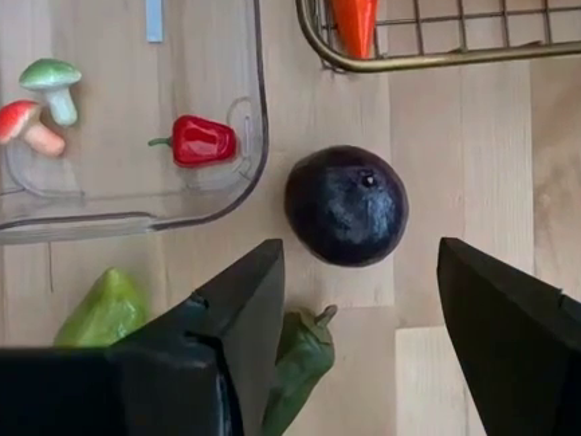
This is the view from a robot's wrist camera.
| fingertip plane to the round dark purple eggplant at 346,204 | 10.9 cm |
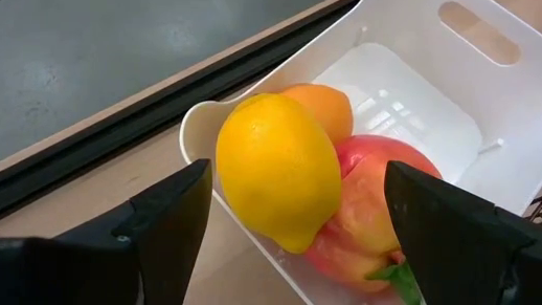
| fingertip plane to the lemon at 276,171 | 2.0 cm |
